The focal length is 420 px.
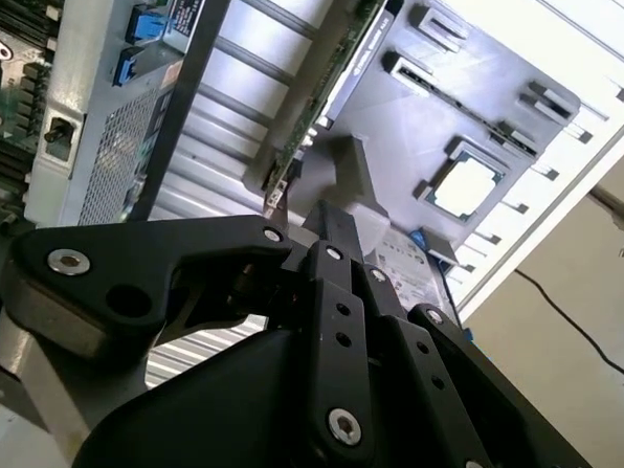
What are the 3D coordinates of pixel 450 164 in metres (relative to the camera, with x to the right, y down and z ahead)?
(0.122, -0.061, 0.364)

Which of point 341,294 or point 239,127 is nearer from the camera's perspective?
point 341,294

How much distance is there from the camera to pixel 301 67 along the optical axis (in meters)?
0.329

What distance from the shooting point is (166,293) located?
7.5 centimetres

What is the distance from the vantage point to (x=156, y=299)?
0.237 feet

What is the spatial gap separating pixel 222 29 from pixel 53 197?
18.9 centimetres

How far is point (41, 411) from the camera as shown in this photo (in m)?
0.066

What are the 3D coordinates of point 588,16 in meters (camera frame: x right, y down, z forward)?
(0.209, -0.165, 0.311)

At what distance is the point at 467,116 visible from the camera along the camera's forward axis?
13.50 inches

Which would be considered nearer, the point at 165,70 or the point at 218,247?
the point at 218,247

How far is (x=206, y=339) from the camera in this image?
0.488m

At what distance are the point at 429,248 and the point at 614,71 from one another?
0.667ft

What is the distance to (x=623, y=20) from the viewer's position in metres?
0.313

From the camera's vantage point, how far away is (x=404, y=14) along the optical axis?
30.6 cm

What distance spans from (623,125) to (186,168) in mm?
384

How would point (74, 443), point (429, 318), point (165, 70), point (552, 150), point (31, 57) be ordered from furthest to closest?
point (552, 150)
point (31, 57)
point (165, 70)
point (429, 318)
point (74, 443)

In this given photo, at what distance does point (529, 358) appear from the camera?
173.0 centimetres

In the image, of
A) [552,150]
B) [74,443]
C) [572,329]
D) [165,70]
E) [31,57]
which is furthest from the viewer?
[572,329]

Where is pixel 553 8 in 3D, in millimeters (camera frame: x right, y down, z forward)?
(181, -169, 308)

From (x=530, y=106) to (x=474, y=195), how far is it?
83 mm

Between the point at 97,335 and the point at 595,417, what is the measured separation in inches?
97.88
